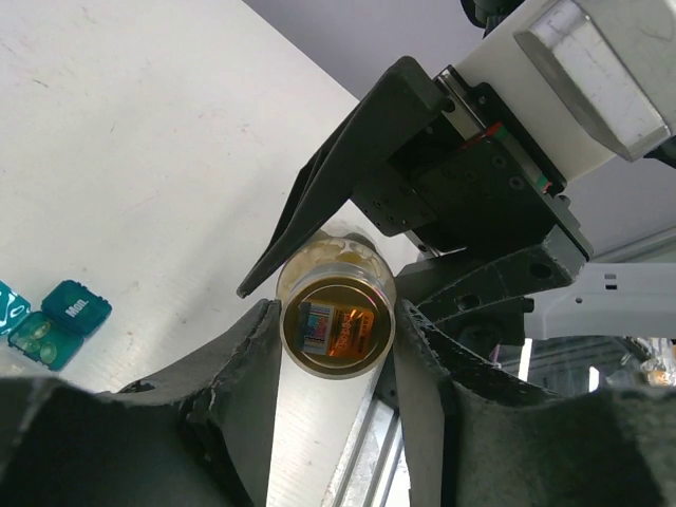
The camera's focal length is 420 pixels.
At what distance from the camera does pixel 63,267 appear? Answer in centimeters. No need to be exact. Write numbers in words.
Answer: Thirty-two centimetres
What's the z-distance of the teal box at 74,306 from the camera? Answer in centimeters. No need to be exact. Write numbers in words.
Answer: Thirty centimetres
Find which of pixel 580,368 and pixel 361,354 lies farther from the camera.
Answer: Pixel 580,368
In this picture, how far from the camera is pixel 62,72? Answer in centimeters. No need to be exact. Write numbers in words.
Answer: Thirty-eight centimetres
quick check: pixel 190,99 or pixel 302,308 closer to cam?
Answer: Pixel 302,308
I'd like the distance from the camera to pixel 521,343. Answer in centimeters. No need to be exact. Write numbers in words.
Answer: Thirty-seven centimetres
